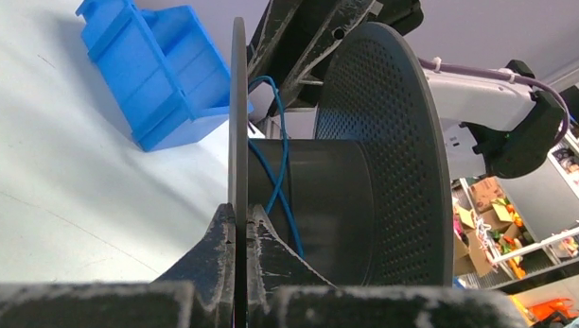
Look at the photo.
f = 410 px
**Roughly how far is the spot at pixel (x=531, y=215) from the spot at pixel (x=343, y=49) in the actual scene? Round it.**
around 111 centimetres

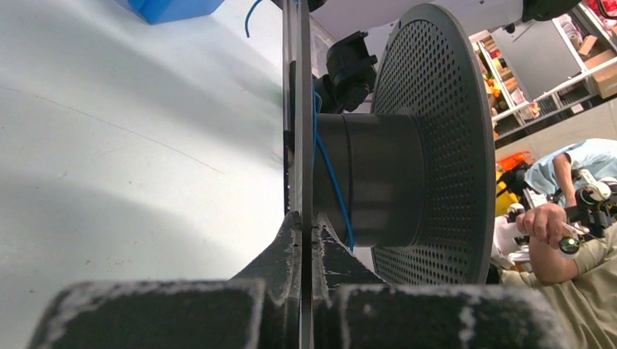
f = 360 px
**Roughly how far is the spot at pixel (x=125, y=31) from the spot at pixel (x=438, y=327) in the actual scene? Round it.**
around 45 centimetres

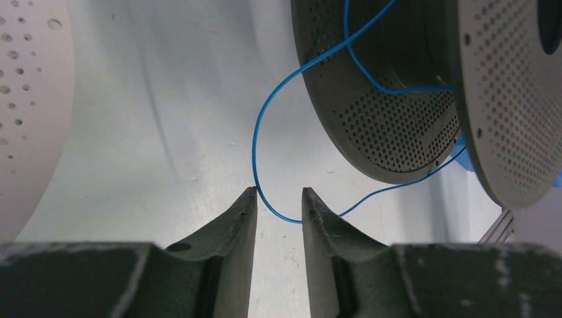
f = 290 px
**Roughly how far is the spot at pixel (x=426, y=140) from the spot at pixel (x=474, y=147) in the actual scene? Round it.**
around 10 centimetres

